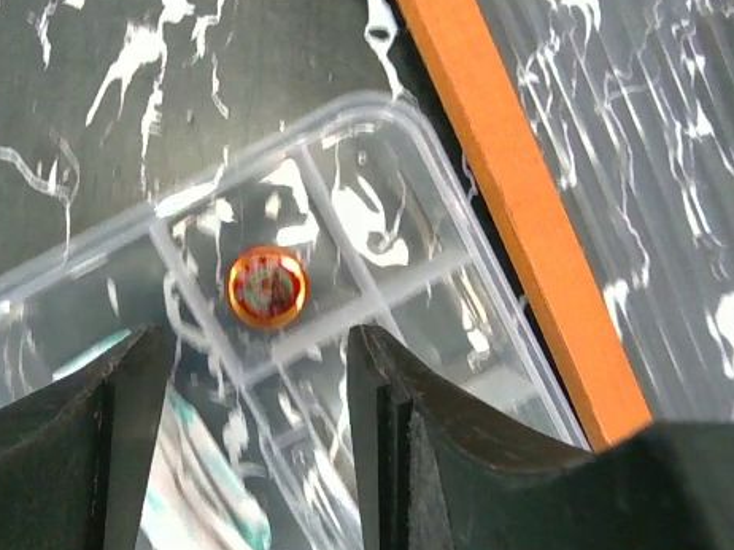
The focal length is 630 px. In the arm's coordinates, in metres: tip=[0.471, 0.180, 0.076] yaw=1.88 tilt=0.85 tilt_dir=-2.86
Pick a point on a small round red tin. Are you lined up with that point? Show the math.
Small round red tin: at (269, 286)
Where the gripper would land if lowered straight down: (255, 313)
Error right in the image ~ 0.004 m
Error up in the image ~ 0.008 m
Image right, in the arm's axes = (cos(yaw), sin(yaw)) = (cos(1.88), sin(1.88)) = (-0.304, 0.953)
Image up, in the arm's axes = (-sin(yaw), cos(yaw)) = (-0.953, -0.304)
Move = error right * image right + error up * image up = 0.004 * (-0.304, 0.953) + 0.008 * (-0.953, -0.304) = (-0.009, 0.001) m
Target = tip + move = (0.471, 0.180) + (-0.009, 0.001) = (0.462, 0.181) m
Length of the move = sqrt((-0.009)**2 + 0.001**2) = 0.009 m
Lined up (within 0.02 m)? 0.009 < 0.02, so yes
